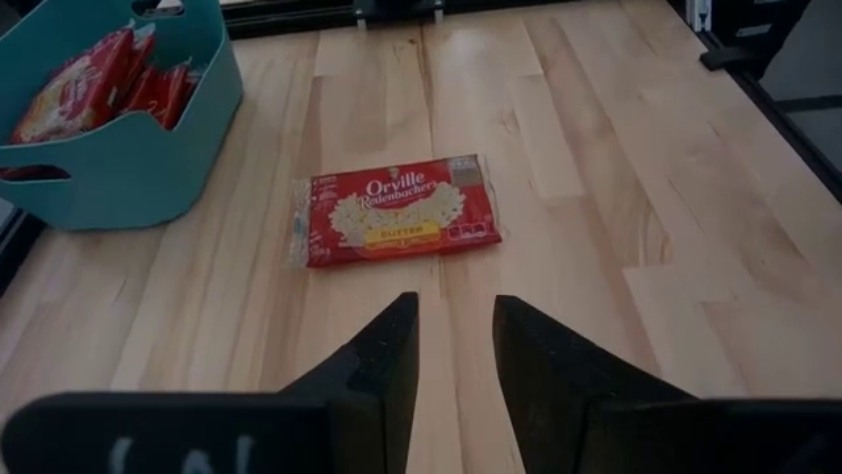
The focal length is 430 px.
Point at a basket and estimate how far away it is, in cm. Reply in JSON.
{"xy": [138, 165], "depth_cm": 34.3}
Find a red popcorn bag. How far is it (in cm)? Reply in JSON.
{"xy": [411, 210], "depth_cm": 36.8}
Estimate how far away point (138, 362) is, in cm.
31.3
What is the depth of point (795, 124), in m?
0.41
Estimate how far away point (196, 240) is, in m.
0.38
